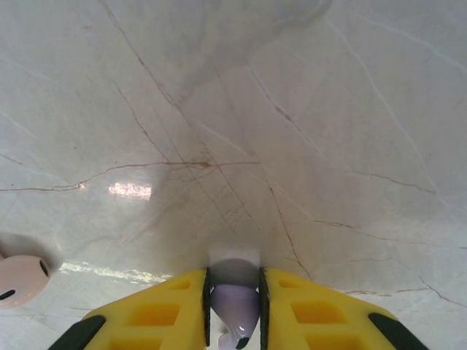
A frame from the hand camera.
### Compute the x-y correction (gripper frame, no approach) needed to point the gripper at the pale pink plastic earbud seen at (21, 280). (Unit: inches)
left 2.5 inches, up 0.3 inches

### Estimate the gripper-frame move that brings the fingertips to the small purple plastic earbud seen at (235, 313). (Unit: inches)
right 0.0 inches, down 0.2 inches, back 0.3 inches

